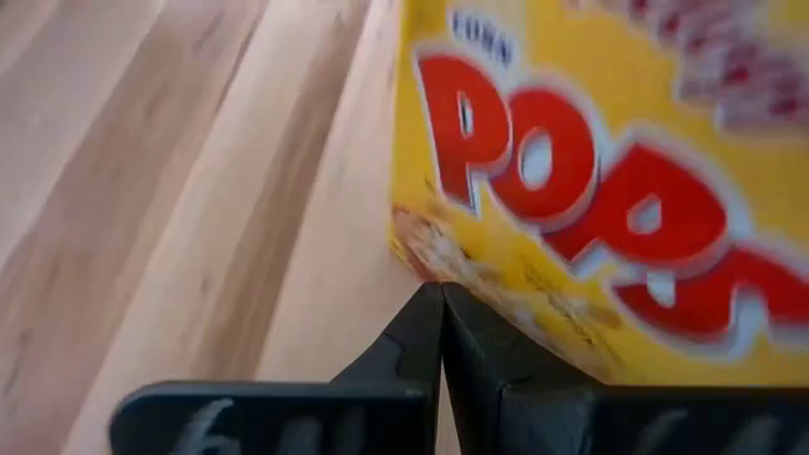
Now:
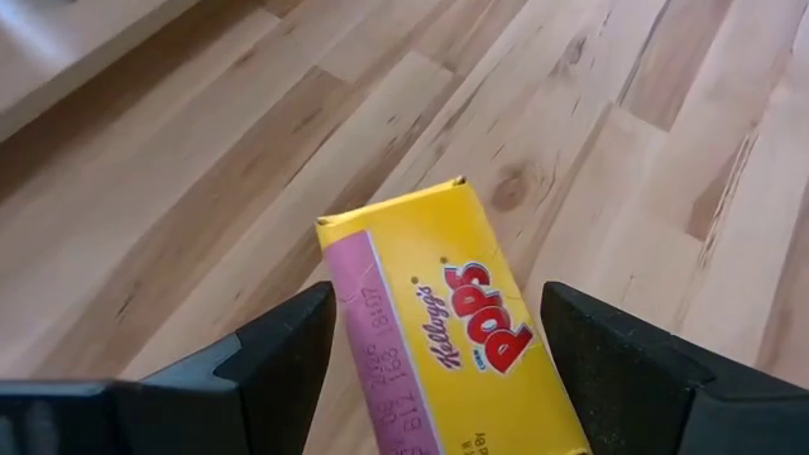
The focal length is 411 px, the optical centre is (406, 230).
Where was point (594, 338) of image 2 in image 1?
on the gripper
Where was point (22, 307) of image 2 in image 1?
out of view
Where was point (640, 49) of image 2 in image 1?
out of view
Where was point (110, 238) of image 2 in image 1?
out of view
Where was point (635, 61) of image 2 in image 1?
out of view
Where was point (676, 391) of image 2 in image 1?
on the gripper
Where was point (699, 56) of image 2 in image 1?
out of view
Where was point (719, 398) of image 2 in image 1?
on the gripper
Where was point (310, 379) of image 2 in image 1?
on the gripper
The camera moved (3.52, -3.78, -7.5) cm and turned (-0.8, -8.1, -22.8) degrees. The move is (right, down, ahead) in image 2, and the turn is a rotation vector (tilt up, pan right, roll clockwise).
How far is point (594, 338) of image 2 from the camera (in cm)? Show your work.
Match in image 1: it moves with the camera, so can't triangulate
Depth by eye ≈ 8.2 cm
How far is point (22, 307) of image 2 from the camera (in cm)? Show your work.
Match in image 1: out of view, so can't triangulate
Depth by eye ≈ 20.6 cm
